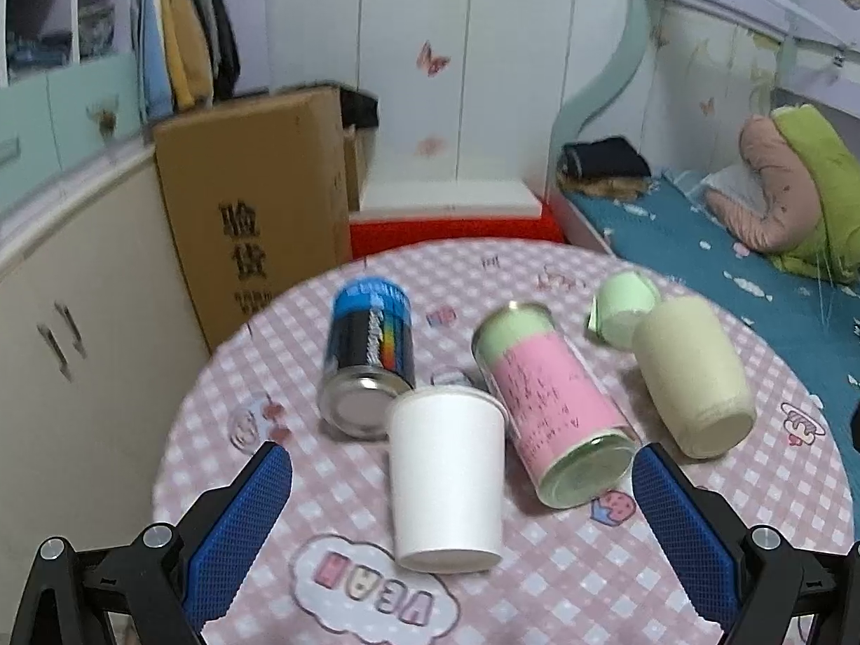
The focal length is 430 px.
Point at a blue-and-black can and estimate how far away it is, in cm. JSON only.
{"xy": [366, 364], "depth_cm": 25.3}
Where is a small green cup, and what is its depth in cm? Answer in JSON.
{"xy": [622, 308], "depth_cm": 34.3}
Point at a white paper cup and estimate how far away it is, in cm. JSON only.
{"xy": [446, 476], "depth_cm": 20.1}
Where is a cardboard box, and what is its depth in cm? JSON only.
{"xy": [251, 209], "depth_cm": 92.8}
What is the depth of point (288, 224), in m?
0.971
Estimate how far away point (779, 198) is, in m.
1.105
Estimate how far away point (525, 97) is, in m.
1.494
